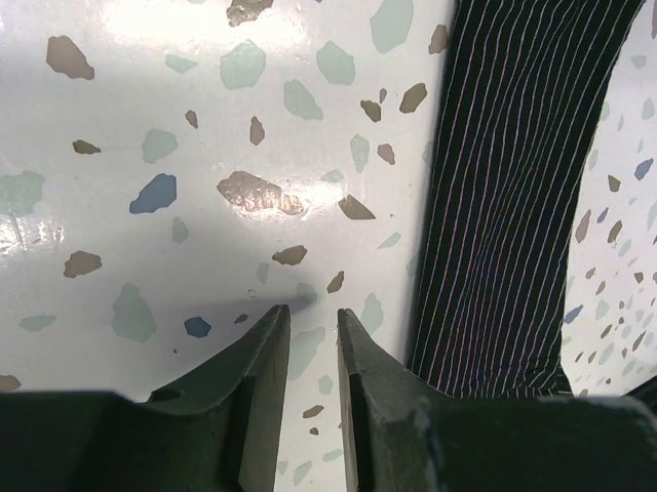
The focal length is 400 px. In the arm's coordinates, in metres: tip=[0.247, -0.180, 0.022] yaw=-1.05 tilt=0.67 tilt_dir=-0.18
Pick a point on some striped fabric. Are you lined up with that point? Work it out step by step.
Striped fabric: at (530, 66)
Spot straight below the gripper: (299, 301)
Offset right in the image ≈ 0.104 m
Offset up in the image ≈ 0.090 m
Image right, in the arm's axes = (cos(yaw), sin(yaw)) = (cos(-1.05), sin(-1.05)) = (0.498, -0.867)
Image up, in the arm's axes = (-sin(yaw), cos(yaw)) = (0.867, 0.498)
Move = offset right × image right + offset up × image up = 0.104 × (0.498, -0.867) + 0.090 × (0.867, 0.498) = (0.130, -0.045) m
New position = tip + move = (0.247, -0.180) + (0.130, -0.045) = (0.377, -0.225) m
Distance to move = √(0.130² + (-0.045)²) = 0.138 m
Lined up (within 0.02 m)? 0.138 ≥ 0.02, so no
